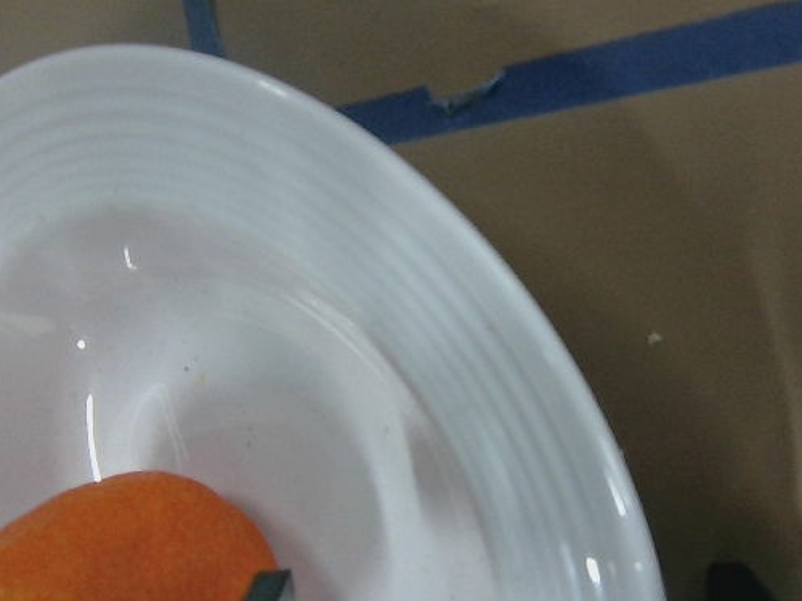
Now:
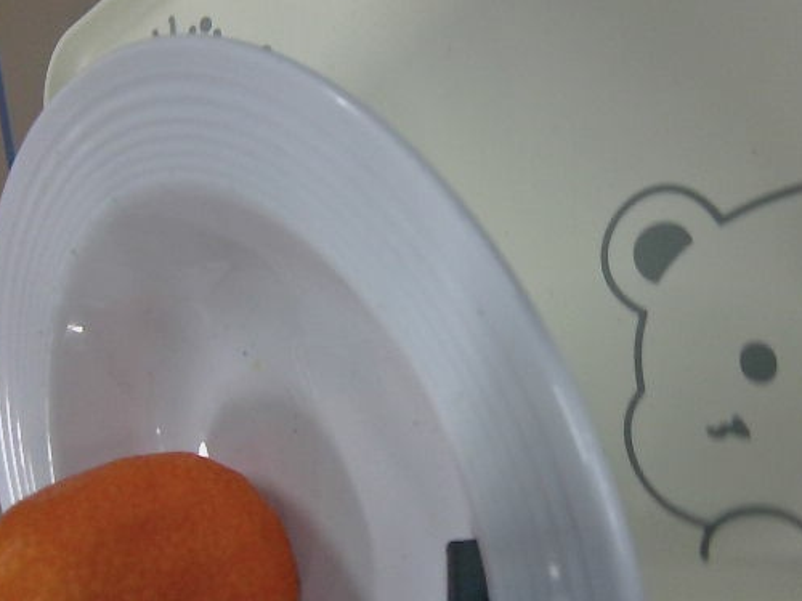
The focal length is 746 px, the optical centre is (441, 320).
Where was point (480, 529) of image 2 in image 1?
moved
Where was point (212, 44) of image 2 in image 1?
moved
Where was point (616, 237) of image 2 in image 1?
out of view
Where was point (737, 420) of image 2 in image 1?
out of view
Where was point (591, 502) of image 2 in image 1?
moved
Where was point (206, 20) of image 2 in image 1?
out of view
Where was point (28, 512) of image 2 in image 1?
moved
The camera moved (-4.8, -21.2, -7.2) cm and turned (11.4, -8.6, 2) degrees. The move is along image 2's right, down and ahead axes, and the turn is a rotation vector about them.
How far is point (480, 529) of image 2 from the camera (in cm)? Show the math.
Same point in image 1: it moved, so can't triangulate
Estimated depth ≈ 12.0 cm
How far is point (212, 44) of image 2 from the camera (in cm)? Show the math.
Same point in image 1: it moved, so can't triangulate
Estimated depth ≈ 13.4 cm
